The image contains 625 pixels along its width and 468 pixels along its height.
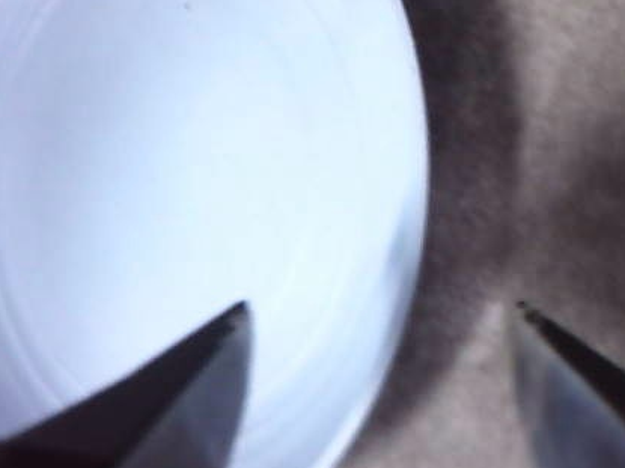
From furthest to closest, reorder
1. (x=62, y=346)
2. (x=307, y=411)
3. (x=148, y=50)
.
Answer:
1. (x=62, y=346)
2. (x=148, y=50)
3. (x=307, y=411)

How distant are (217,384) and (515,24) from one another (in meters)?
0.100

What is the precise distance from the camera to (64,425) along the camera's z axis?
0.292ft

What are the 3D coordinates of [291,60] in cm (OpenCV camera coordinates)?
(-0.6, -4.5, 17.7)

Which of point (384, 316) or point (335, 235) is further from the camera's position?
point (335, 235)

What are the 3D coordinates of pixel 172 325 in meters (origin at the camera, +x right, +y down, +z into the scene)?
(-0.039, 0.026, 0.201)

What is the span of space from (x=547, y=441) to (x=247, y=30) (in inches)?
5.09

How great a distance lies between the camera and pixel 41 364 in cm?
22.9

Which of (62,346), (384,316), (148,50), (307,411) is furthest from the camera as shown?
(62,346)

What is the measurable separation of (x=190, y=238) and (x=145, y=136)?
3.5 cm

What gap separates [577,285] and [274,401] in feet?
0.268

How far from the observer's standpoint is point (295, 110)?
6.95 inches

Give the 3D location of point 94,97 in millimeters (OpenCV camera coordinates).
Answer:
(-67, -43, 218)

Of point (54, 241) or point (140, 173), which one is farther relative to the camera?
point (54, 241)

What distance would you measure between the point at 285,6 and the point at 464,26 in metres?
0.050

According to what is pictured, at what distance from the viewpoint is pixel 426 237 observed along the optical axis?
0.528ft

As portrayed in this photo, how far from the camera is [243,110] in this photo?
0.612ft

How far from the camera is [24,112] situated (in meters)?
0.234

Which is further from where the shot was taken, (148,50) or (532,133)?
(148,50)

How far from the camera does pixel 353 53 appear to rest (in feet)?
0.525

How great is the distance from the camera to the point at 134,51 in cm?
20.9

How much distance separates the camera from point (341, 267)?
16.8 centimetres

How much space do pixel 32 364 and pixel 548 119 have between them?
17.7 cm
